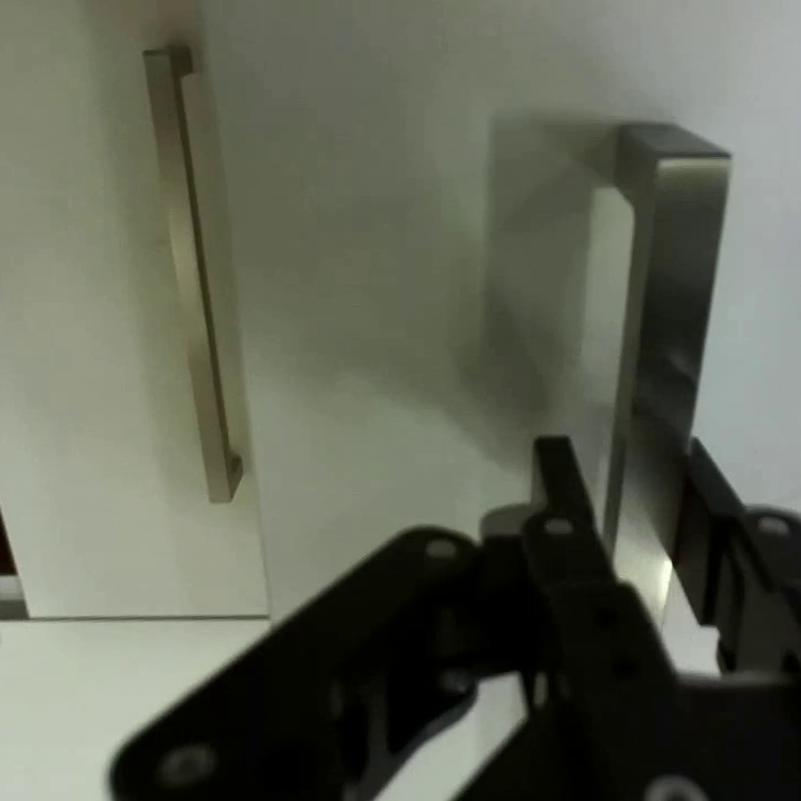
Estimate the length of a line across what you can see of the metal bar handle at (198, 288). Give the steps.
Real span ≈ 23.5 cm
Opposite edges: (166, 48), (228, 501)
Apparent span = √((228 − 166)² + (501 − 48)²) = 457 px
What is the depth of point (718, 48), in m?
0.155
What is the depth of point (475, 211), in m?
0.170
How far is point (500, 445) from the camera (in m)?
0.191
